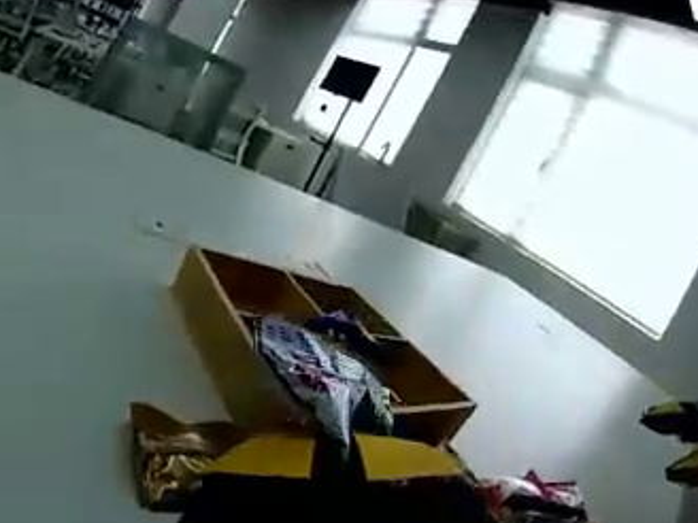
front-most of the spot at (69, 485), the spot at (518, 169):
the spot at (69, 485)
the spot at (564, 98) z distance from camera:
2.6 metres
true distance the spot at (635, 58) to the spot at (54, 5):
5.8 metres
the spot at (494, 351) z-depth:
0.7 metres
